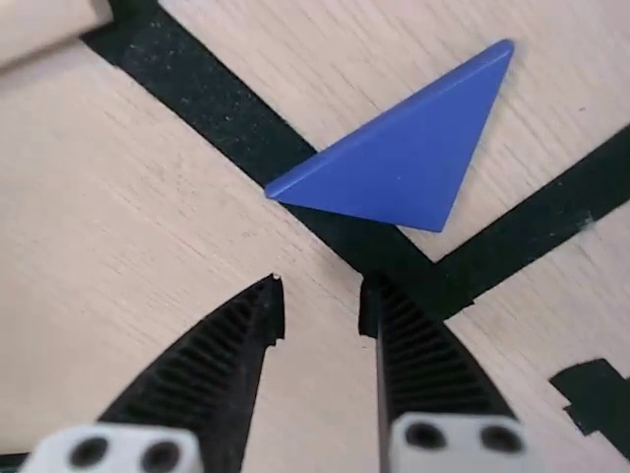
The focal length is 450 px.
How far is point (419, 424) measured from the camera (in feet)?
0.253

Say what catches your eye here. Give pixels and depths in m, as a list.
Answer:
- blue triangle (404, 164): 0.111 m

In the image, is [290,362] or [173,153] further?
[290,362]

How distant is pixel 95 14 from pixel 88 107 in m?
0.027

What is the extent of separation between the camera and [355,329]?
0.149 m

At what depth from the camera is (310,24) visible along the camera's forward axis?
0.336 feet

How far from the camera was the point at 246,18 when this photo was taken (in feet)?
0.337

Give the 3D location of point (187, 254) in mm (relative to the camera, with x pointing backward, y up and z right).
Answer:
(-138, -7, -38)

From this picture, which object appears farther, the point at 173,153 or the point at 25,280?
the point at 25,280

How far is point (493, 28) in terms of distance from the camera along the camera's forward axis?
101 mm

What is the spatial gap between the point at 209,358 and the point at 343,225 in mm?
53

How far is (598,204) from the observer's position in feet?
0.394

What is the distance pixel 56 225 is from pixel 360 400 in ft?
0.392

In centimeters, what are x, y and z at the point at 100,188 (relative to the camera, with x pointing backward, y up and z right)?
(-12.8, 1.2, -5.9)

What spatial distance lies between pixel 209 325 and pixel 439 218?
0.215 ft

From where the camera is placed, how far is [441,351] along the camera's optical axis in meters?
0.098

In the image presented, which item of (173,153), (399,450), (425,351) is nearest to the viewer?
(399,450)

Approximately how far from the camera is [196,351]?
0.099m
